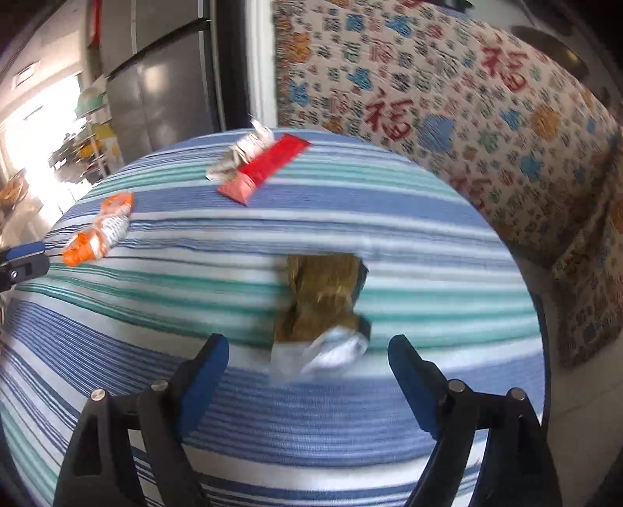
What distance separates the spot at pixel column 459, row 158 from the camera (centimetres)? 44.7 cm
Next: depth of the spot at pixel column 465, row 375 minus depth of the spot at pixel column 162, row 448. [centimetres] 7.4 cm
please estimate depth for the spot at pixel column 308, row 457
[centimetres] 8.9 cm
